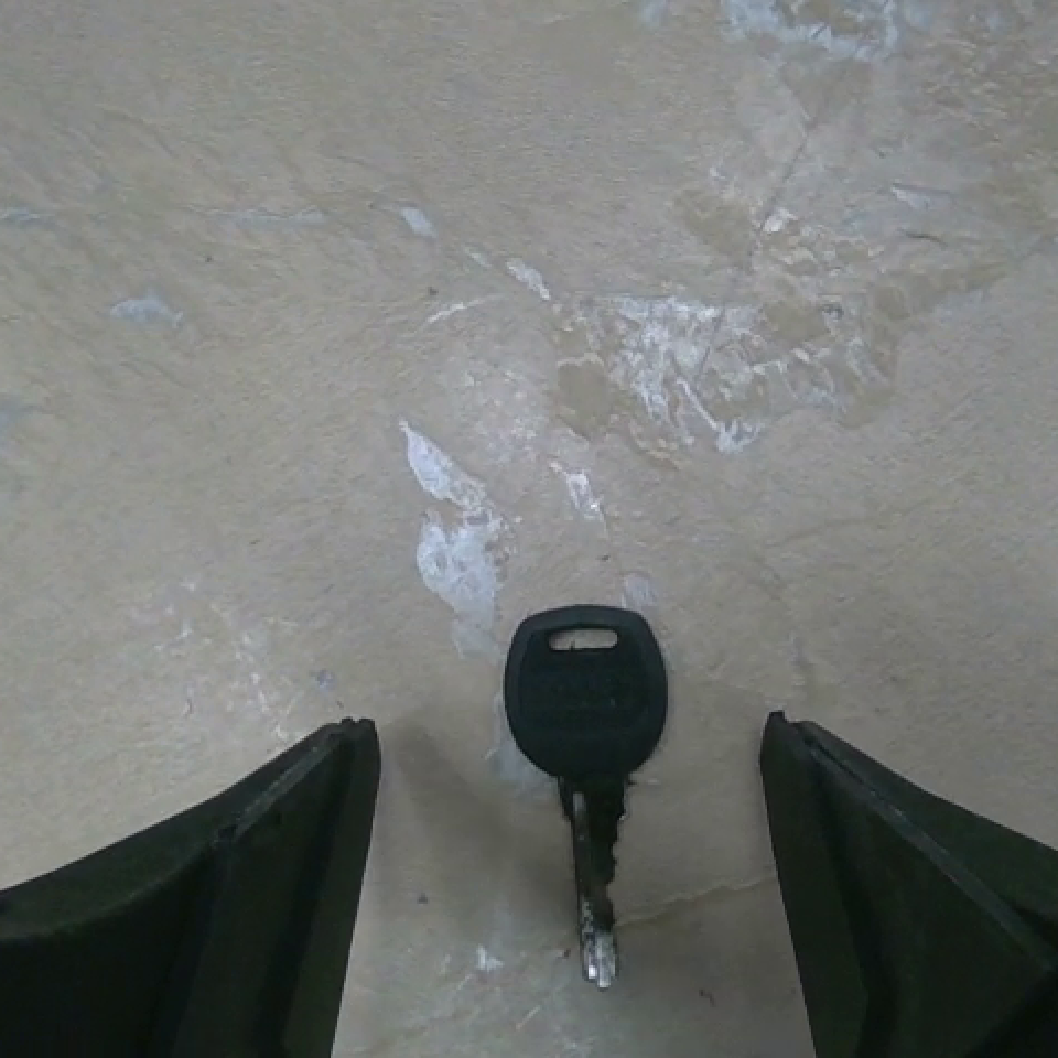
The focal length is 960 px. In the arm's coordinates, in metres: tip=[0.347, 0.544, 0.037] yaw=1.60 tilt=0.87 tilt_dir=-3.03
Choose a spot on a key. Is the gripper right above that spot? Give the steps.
Key: at (583, 682)
Going straight down, the gripper lands at: (577, 704)
Offset right in the image ≈ 0.001 m
Offset up in the image ≈ 0.003 m
Image right, in the arm's axes = (cos(yaw), sin(yaw)) = (cos(1.60), sin(1.60)) = (-0.029, 1.000)
Image up, in the arm's axes = (-sin(yaw), cos(yaw)) = (-1.000, -0.029)
Move = offset right · image right + offset up · image up = 0.001 · (-0.029, 1.000) + 0.003 · (-1.000, -0.029) = (-0.003, 0.001) m
Goal = tip + move = (0.347, 0.544) + (-0.003, 0.001) = (0.344, 0.545) m
Distance to move = √((-0.003)² + 0.001²) = 0.003 m
Lined up (within 0.02 m)? 0.003 < 0.02, so yes
